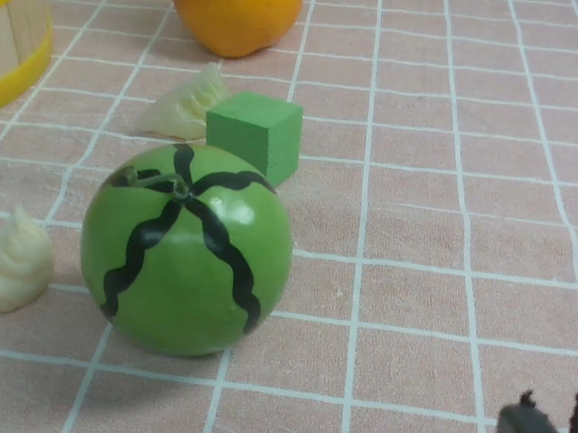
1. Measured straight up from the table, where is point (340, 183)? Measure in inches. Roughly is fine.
0
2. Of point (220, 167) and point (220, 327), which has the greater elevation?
point (220, 167)
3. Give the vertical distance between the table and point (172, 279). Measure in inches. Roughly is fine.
2
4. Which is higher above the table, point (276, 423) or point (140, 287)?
point (140, 287)
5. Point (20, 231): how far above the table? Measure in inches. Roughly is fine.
1
